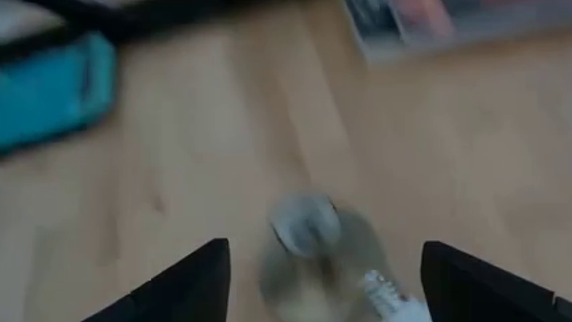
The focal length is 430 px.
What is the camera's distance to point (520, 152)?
34.6 cm

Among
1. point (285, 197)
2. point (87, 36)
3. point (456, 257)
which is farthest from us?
point (87, 36)

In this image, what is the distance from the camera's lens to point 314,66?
1.457ft

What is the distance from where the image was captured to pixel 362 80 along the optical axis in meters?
0.42

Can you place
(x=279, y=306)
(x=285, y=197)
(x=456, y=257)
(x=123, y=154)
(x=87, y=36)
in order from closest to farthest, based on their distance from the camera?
(x=456, y=257), (x=279, y=306), (x=285, y=197), (x=123, y=154), (x=87, y=36)

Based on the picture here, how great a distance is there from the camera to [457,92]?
1.285 feet

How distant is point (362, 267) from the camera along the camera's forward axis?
316 millimetres

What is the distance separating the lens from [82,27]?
20.59 inches

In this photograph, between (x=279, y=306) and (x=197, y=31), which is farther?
(x=197, y=31)

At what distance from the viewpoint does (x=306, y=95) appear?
0.42 metres

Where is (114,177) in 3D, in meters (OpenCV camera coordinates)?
(-0.163, 0.015, 0.414)

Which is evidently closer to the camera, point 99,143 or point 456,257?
point 456,257

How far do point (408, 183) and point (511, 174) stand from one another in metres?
0.08

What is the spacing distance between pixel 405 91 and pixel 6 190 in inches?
15.74

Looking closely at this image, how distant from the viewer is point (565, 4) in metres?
0.40

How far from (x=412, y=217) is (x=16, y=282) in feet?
1.10

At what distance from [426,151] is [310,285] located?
0.480 feet

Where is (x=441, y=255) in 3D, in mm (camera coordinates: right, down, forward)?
(34, 21, 96)

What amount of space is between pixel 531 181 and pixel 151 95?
365mm

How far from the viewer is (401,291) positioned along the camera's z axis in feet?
0.99

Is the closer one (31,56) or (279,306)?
(279,306)

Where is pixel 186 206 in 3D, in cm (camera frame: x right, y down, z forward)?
(-8.6, 4.0, 37.8)

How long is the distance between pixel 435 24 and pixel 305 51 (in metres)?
0.13
